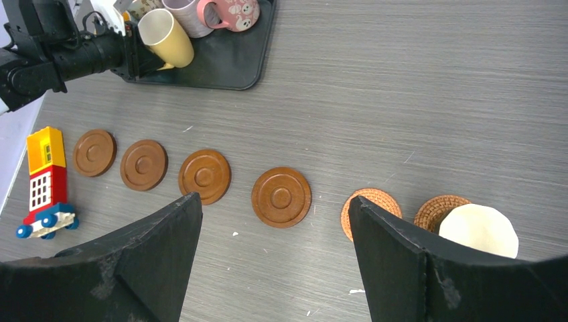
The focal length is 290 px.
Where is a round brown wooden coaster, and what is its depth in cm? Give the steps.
Location: (280, 189)
Edge pixels: (281, 167), (281, 227)
Apparent size = 227 - 167 = 60 px
Real size ≈ 10.8 cm
Distance from the camera = focal length × real size / apparent size = 290 × 10.8 / 60 = 52.2 cm
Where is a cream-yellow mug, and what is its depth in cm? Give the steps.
Location: (164, 37)
Edge pixels: (150, 49), (183, 30)
Apparent size = √((183 - 150)² + (49 - 30)²) = 38 px
Real size ≈ 7.5 cm
Distance from the camera = focal length × real size / apparent size = 290 × 7.5 / 38 = 57.2 cm
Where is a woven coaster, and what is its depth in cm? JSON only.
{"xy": [441, 204], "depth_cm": 46.1}
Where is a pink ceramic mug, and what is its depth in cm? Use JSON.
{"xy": [235, 19], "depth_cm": 58.7}
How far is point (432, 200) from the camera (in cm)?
46.8
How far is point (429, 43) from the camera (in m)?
0.528
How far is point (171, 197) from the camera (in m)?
0.585
